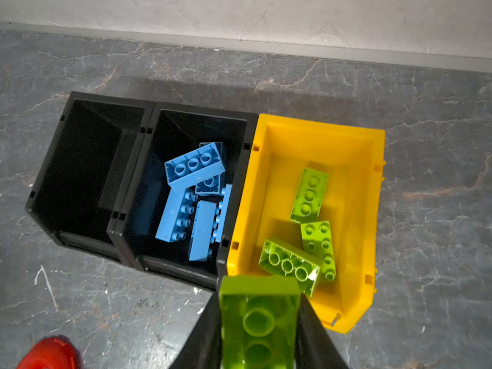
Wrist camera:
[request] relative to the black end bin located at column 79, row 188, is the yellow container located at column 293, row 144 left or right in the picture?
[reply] right
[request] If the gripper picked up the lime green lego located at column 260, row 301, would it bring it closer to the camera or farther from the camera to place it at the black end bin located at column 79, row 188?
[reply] farther
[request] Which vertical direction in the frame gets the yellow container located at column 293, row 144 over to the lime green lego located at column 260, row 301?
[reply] down
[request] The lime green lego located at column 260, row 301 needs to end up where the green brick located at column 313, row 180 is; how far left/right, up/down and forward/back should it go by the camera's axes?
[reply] 0.067 meters right / 0.044 meters up / 0.180 meters forward
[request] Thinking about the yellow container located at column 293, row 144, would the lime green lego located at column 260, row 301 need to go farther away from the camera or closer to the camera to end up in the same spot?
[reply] farther
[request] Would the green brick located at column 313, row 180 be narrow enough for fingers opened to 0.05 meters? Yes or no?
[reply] yes
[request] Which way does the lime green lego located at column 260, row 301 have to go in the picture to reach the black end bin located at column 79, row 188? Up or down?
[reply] up
